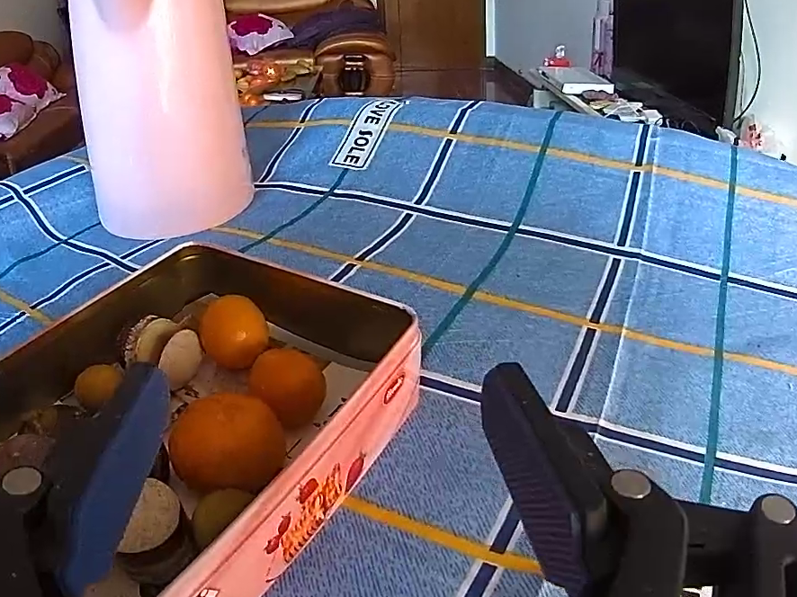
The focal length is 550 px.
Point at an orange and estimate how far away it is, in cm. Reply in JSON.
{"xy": [288, 378], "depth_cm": 22.8}
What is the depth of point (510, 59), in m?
3.856
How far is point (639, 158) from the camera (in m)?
0.368
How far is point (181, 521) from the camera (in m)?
0.166
